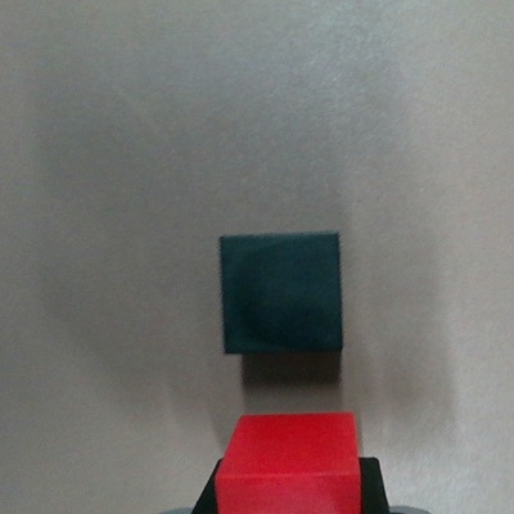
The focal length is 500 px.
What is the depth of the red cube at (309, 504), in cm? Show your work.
True span ≈ 3.5 cm
Edges: (218, 507), (362, 503)
Span in the image = √((362 - 218)² + (507 - 503)²) = 144 px
Distance = focal length · true span / span in the image = 500 · 3.5 / 144 = 12.2 cm
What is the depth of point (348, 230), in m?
0.18
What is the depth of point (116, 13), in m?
0.18
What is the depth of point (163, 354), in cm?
18.2
